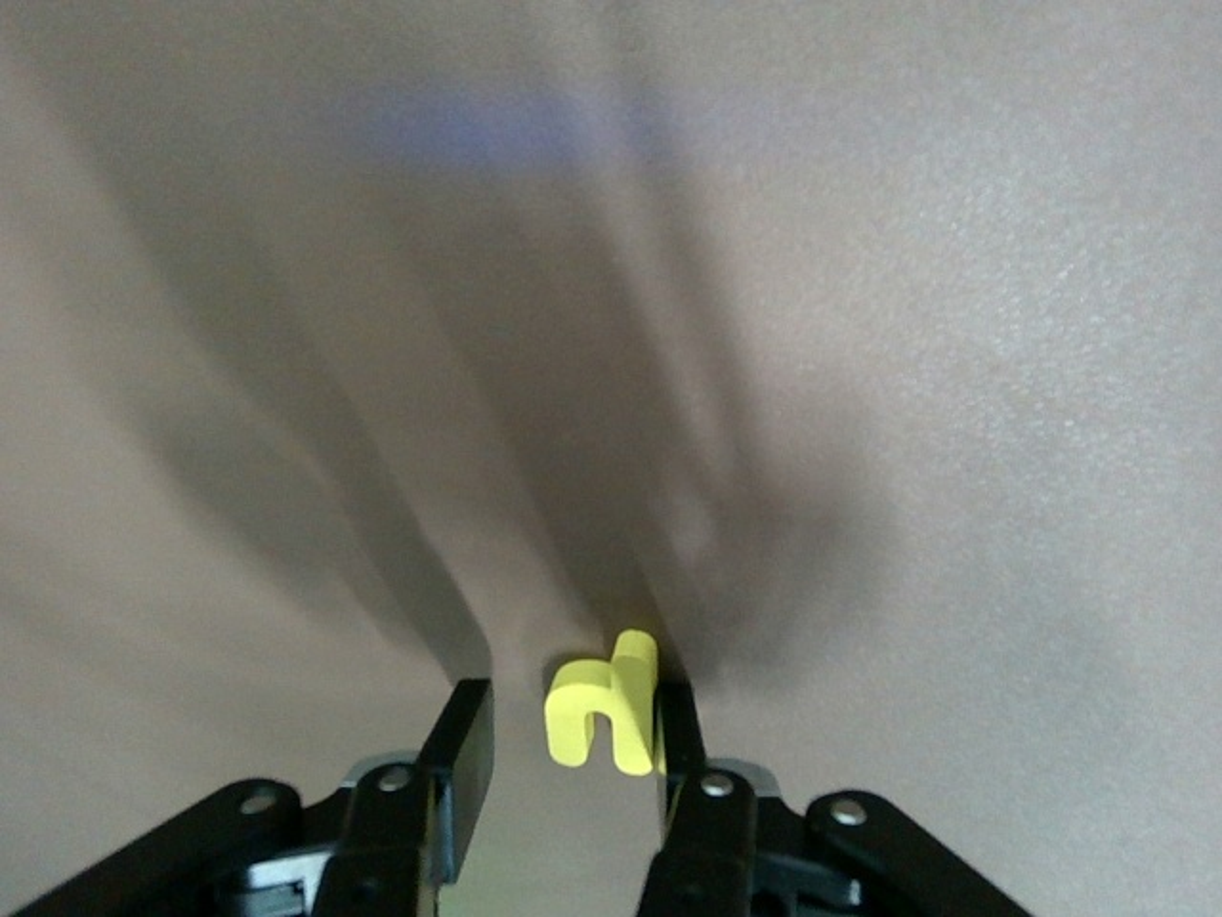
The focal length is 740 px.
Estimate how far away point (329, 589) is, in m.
0.160
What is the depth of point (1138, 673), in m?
0.130
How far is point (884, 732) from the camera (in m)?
0.148
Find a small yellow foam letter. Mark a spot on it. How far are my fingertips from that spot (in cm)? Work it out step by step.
Where the fingertips would meet: at (570, 746), depth ≈ 16.4 cm
Small yellow foam letter: at (613, 688), depth ≈ 14.5 cm
Ahead = object depth - fingertip depth = 14.5 - 16.4 = -1.9 cm
Right of the fingertips ≈ 1.0 cm
Down from the fingertips ≈ -1.9 cm
Total distance = √(ahead² + right² + down²) = √((-1.9)² + 1.0² + (-1.9)²) = 2.9 cm
